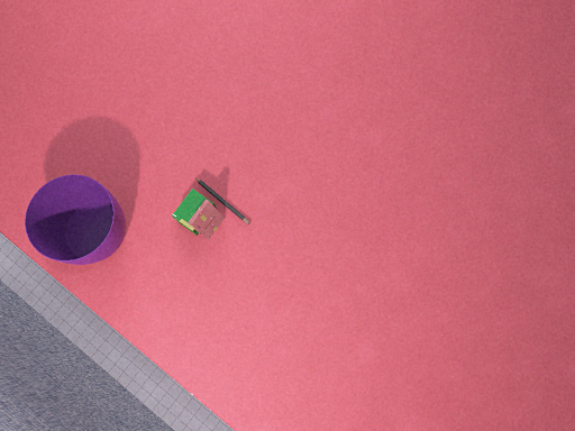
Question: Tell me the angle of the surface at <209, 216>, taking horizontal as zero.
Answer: 72°

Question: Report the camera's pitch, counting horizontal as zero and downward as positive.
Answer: 76°

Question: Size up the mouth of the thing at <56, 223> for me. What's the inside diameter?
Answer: 13.3 centimeters

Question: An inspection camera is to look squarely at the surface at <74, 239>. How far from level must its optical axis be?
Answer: 90°

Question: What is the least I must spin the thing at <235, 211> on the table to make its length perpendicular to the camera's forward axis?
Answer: 41°

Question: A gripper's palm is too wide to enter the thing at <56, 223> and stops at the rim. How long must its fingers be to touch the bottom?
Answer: 10.3 centimeters

